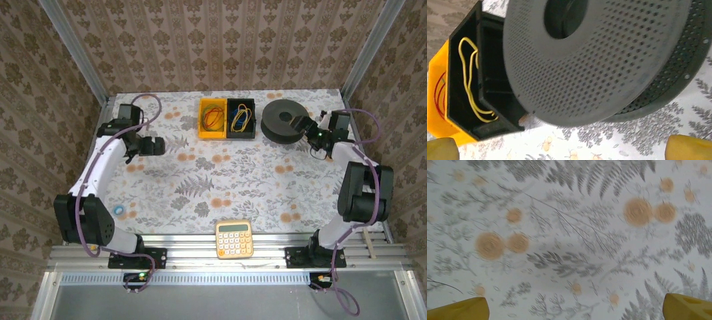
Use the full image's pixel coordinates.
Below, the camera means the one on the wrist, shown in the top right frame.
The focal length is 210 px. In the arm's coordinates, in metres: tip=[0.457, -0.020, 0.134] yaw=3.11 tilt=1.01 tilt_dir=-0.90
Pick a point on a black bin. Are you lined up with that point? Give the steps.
Black bin: at (500, 125)
Where the gripper would land if lowered straight down: (664, 133)
Error right in the picture ~ -0.196 m
Error up in the picture ~ 0.009 m
Picture right, in the arm's axes = (cos(yaw), sin(yaw)) = (cos(3.11), sin(3.11)) = (-1.000, 0.032)
Picture up, in the arm's axes = (-sin(yaw), cos(yaw)) = (-0.032, -1.000)
Move = error right * picture right + error up * picture up = -0.196 * (-1.000, 0.032) + 0.009 * (-0.032, -1.000) = (0.196, -0.015) m
Target = tip + move = (0.457, -0.020) + (0.196, -0.015) = (0.653, -0.035) m
Length of the move = sqrt(0.196**2 + (-0.015)**2) = 0.197 m
Lined up (within 0.02 m)? 0.197 >= 0.02, so no
